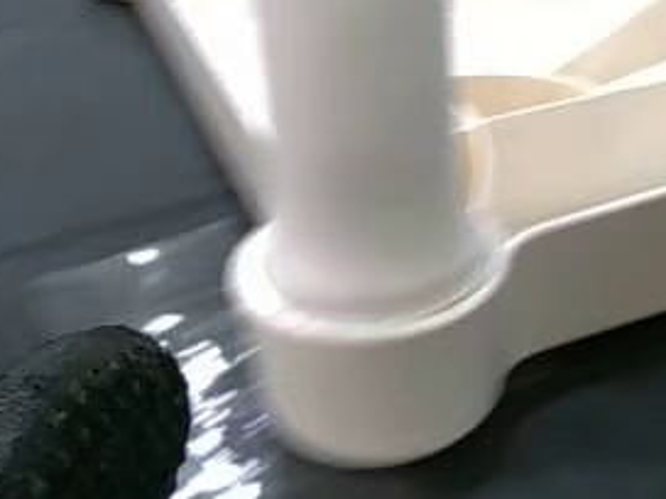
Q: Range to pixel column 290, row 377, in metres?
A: ~0.198 meters
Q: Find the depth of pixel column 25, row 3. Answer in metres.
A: ~0.478 meters
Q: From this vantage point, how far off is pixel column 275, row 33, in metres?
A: ~0.173 meters
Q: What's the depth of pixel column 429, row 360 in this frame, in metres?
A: ~0.188 meters
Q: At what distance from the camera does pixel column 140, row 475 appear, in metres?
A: ~0.089 meters
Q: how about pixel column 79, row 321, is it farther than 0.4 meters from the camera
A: no
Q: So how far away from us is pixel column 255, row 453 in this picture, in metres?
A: ~0.212 meters
